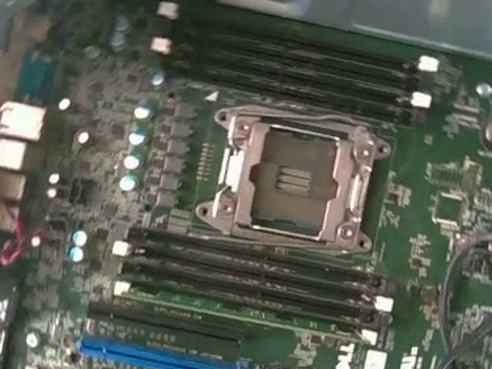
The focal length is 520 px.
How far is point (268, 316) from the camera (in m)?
0.297
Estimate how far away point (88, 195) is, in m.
0.297
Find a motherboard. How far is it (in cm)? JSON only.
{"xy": [257, 187], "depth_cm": 29.5}
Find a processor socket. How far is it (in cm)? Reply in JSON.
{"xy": [295, 170], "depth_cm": 29.7}
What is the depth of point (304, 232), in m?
0.296
